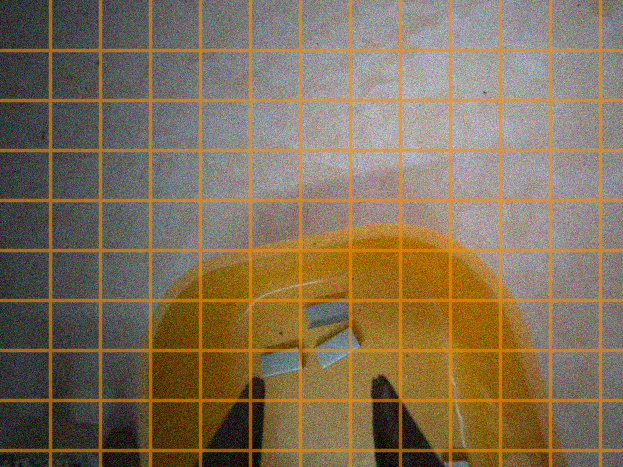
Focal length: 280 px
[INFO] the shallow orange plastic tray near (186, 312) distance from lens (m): 0.142
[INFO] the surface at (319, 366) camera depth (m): 0.172
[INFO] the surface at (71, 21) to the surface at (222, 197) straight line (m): 0.243
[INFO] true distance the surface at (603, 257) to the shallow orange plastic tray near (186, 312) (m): 0.222
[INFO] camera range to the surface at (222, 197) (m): 0.209
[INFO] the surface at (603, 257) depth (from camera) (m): 0.147
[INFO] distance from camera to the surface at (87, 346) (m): 0.220
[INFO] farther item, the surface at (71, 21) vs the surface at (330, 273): surface at (71, 21)
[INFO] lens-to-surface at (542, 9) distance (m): 0.173
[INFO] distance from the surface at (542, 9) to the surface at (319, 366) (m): 0.253
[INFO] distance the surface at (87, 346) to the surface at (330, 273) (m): 0.201
